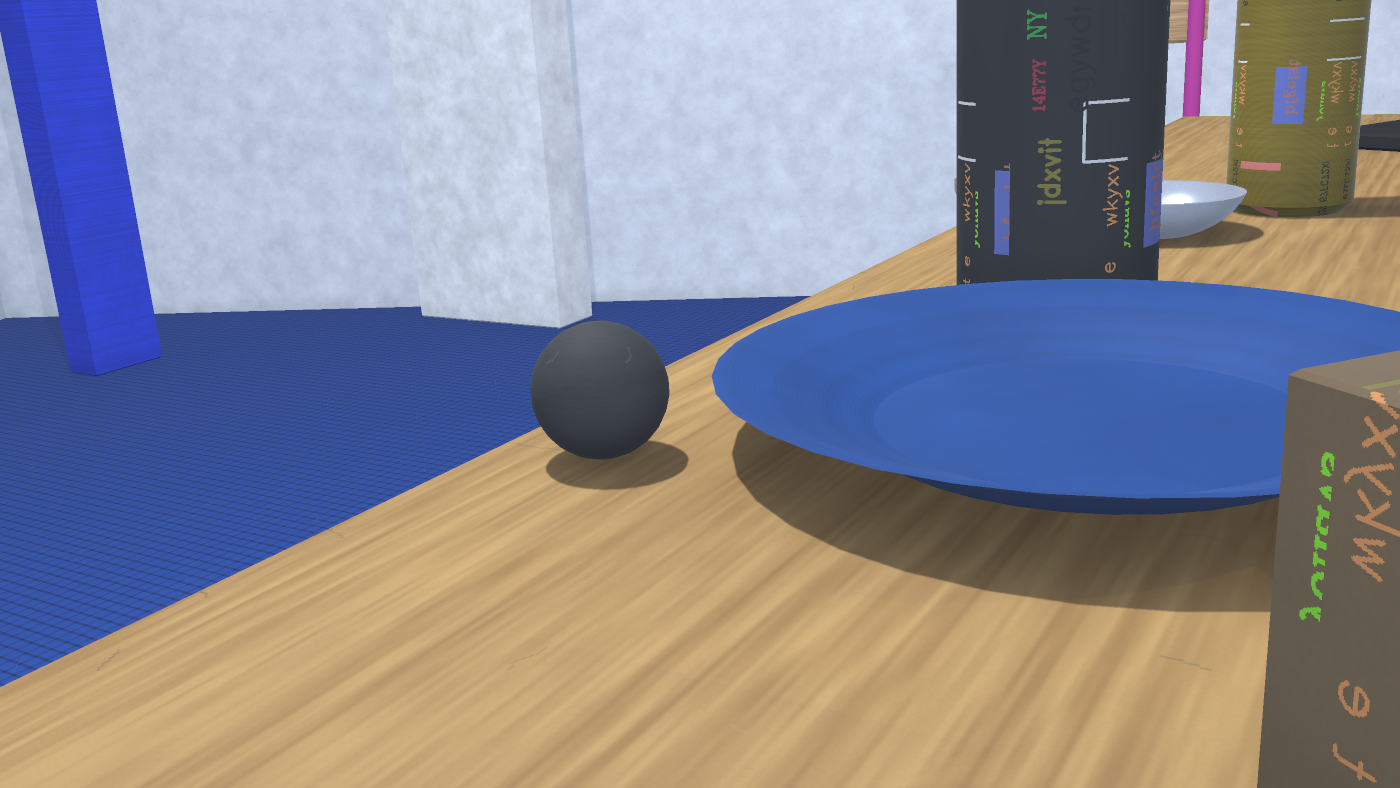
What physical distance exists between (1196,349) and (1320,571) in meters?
0.275

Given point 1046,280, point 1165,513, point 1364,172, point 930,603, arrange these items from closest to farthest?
point 930,603
point 1165,513
point 1046,280
point 1364,172

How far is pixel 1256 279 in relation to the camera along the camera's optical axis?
54.2cm

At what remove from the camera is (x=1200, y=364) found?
0.408 m

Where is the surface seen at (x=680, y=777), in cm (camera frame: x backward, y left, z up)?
(-21.2, 0.3, -6.4)

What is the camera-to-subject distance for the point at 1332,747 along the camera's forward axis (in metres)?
0.160

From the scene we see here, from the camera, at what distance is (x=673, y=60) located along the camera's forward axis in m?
3.402

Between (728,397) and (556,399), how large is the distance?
0.155 ft

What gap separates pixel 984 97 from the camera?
483mm

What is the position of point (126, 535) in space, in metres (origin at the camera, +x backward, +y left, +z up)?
(-2.093, 0.945, -0.233)

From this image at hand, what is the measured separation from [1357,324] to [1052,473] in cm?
13.9

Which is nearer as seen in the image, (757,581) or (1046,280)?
(757,581)

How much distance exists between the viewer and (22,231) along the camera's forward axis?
3809 mm

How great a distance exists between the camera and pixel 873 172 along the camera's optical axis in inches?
134.50

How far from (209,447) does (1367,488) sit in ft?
8.533

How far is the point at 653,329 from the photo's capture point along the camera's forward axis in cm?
326.3

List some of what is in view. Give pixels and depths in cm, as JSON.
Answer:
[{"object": "plate", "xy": [1053, 387], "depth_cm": 39.7}]

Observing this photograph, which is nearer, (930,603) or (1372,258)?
(930,603)
